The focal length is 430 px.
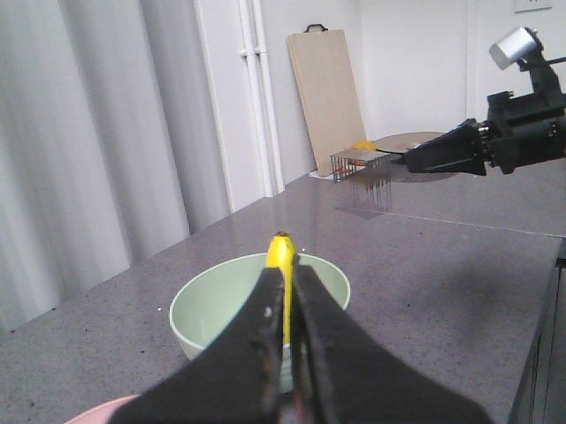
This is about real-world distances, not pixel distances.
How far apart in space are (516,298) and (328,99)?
2.378 feet

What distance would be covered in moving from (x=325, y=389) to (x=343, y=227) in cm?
79.1

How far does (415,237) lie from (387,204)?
0.534 feet

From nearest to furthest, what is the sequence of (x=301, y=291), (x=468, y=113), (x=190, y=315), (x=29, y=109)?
(x=301, y=291), (x=190, y=315), (x=29, y=109), (x=468, y=113)

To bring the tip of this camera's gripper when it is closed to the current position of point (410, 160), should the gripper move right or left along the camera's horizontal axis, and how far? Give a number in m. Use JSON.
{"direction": "right", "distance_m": 0.125}

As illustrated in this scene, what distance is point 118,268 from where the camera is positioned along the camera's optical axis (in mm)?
798

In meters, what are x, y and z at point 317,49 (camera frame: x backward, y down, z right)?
(-1.128, -0.375, 0.088)

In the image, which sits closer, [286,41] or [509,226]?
[509,226]

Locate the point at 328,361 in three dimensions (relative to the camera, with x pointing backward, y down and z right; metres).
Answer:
(-0.068, 0.026, 0.007)

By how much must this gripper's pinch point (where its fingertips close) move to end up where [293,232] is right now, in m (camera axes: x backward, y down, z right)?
(-0.727, 0.041, 0.019)

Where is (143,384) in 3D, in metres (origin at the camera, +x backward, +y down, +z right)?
(-0.500, 0.217, -0.159)

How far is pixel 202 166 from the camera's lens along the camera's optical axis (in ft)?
3.043

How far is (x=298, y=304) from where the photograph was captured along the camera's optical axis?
0.091 metres

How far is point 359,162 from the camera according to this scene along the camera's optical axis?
115.1cm

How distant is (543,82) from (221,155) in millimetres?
686

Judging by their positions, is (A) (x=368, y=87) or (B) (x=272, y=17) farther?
(A) (x=368, y=87)

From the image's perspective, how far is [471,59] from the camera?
1180mm

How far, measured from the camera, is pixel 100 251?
0.774 meters

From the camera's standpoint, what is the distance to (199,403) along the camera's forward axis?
54 mm

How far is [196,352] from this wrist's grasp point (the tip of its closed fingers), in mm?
324

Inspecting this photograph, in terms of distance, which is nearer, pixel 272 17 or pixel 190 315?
pixel 190 315

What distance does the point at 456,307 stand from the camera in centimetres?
57.0

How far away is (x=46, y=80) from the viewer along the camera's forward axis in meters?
0.663

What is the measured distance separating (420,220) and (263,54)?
486 millimetres

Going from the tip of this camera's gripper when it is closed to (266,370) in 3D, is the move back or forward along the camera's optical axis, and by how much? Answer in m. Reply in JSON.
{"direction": "back", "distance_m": 0.052}

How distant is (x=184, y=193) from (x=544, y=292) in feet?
2.124

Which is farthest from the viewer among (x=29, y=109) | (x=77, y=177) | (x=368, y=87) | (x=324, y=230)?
(x=368, y=87)
